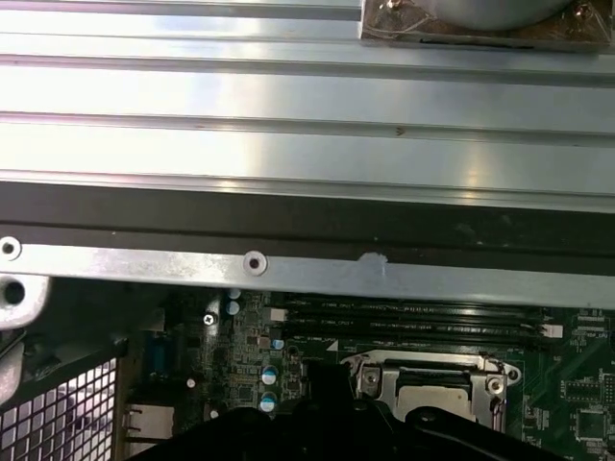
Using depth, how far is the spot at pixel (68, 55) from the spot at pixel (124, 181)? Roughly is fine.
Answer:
96 mm
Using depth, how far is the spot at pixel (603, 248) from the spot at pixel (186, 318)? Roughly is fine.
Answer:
201 mm
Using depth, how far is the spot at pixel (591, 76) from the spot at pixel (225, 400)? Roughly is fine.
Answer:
311 mm
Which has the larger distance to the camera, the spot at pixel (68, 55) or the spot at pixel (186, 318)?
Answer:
The spot at pixel (68, 55) is farther.
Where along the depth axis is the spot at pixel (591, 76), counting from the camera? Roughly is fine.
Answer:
The depth is 249 mm.
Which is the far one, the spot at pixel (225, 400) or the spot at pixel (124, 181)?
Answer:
The spot at pixel (124, 181), it's more distant.
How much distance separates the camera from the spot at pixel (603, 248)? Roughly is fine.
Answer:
The camera is 72 mm from the spot at pixel (603, 248).
